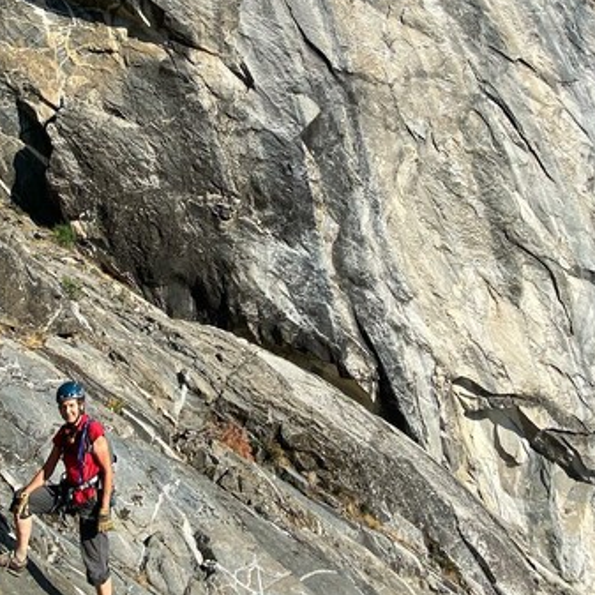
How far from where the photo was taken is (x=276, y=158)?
1641 centimetres

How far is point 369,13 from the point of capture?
1880 centimetres

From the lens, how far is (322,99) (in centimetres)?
1723

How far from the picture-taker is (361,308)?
53.0 ft

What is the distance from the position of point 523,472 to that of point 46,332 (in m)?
10.1

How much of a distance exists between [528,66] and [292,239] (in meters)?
8.27

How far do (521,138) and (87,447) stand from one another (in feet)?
50.1

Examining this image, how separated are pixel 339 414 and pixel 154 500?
19.7 ft

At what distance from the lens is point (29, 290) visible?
1162cm

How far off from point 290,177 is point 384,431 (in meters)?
4.71

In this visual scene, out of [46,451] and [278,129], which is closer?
[46,451]

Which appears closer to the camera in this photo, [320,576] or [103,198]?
[320,576]

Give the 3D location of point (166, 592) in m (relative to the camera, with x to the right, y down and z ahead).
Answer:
(-1.19, 2.65, 8.41)

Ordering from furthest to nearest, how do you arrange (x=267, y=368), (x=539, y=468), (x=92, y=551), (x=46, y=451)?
(x=539, y=468)
(x=267, y=368)
(x=46, y=451)
(x=92, y=551)

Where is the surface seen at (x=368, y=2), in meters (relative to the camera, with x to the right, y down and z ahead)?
(1.48, -6.16, 18.88)

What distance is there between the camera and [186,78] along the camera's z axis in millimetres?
16126

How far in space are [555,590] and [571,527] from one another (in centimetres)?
264

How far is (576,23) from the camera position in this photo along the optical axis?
75.2ft

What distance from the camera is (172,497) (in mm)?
9502

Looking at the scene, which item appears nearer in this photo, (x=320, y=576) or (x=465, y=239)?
(x=320, y=576)

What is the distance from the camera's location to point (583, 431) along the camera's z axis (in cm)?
1791

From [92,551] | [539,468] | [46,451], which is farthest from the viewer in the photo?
[539,468]

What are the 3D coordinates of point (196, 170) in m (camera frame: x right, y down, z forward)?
(-1.76, -2.23, 15.86)
